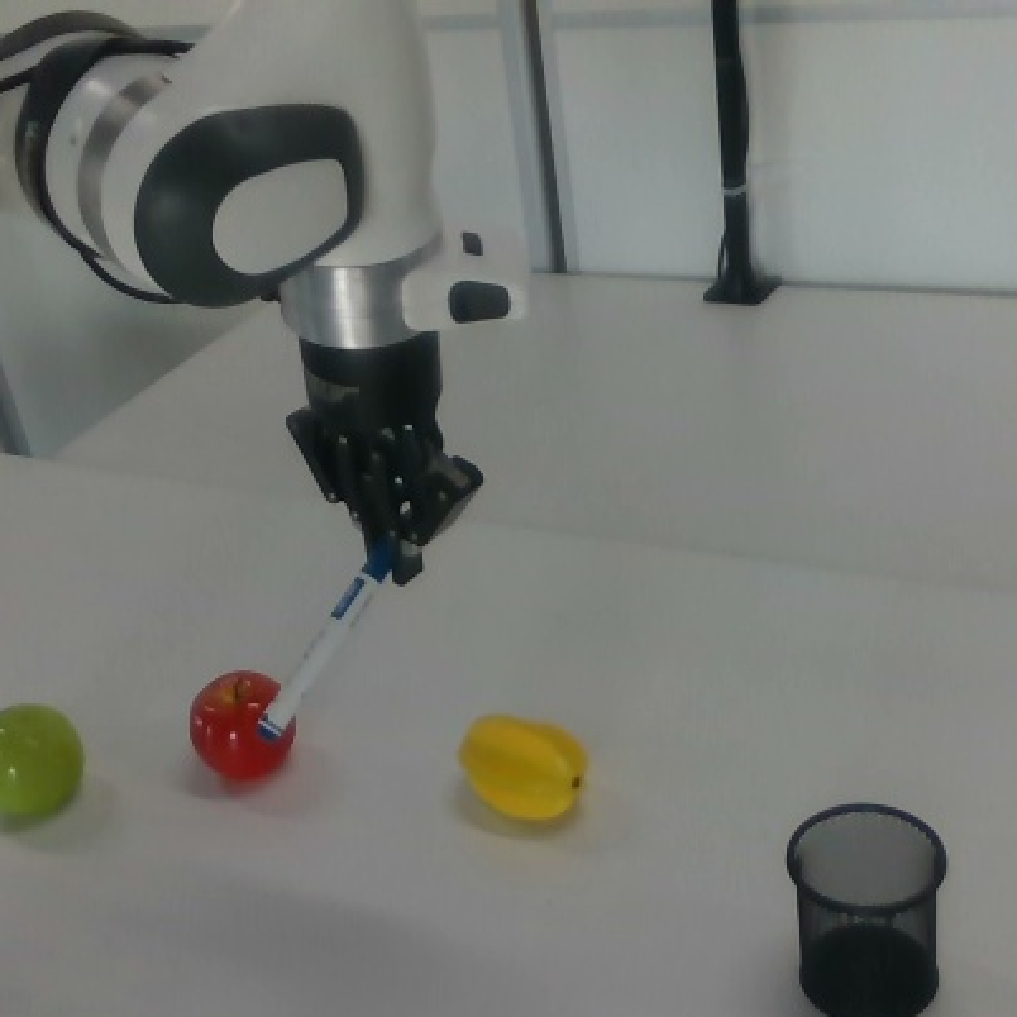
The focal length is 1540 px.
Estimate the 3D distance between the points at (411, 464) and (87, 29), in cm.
26.9
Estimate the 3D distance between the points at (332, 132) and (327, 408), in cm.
17.3
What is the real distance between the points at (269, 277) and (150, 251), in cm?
5.6
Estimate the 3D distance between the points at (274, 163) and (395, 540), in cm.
27.9
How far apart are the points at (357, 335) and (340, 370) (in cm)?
3.0
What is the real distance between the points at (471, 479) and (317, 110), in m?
0.230
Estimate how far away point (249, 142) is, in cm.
65.5
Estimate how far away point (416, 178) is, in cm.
74.2
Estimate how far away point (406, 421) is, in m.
0.822
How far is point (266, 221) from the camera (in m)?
0.673
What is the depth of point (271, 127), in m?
0.663
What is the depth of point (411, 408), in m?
0.819
